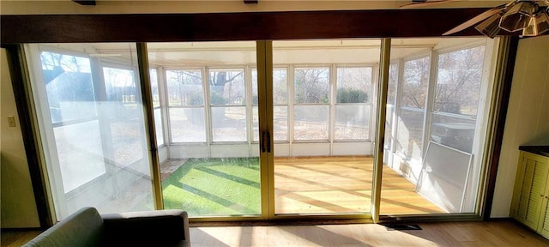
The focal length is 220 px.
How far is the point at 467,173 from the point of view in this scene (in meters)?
2.58

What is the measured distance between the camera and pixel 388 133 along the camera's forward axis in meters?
3.49

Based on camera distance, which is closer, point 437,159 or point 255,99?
point 255,99

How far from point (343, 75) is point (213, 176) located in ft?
11.0

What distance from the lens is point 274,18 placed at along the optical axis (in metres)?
2.04

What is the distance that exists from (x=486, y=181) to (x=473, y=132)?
1.77 ft

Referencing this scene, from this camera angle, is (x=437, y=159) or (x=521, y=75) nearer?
(x=521, y=75)

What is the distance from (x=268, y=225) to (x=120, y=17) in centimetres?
249

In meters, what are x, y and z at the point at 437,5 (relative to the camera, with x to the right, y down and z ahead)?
(1.48, -1.07, 2.04)

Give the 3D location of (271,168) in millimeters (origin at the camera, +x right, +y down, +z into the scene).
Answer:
(-33, 493, 2457)

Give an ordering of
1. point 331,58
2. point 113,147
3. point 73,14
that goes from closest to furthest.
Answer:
1. point 73,14
2. point 113,147
3. point 331,58

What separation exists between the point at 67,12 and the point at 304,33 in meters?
2.14

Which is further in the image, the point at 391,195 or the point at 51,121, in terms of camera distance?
the point at 391,195

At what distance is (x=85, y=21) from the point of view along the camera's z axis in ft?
6.59

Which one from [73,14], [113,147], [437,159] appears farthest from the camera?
[437,159]

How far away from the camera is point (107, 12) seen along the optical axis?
2.02 meters

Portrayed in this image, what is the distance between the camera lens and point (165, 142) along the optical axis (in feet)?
9.03

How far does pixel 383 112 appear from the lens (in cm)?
228

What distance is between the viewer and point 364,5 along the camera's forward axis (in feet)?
6.70

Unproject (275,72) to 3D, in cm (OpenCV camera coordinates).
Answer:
(2, -80, 350)

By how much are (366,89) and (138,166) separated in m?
4.31

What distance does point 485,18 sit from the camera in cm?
117

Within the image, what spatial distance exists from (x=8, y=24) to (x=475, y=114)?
15.6 ft
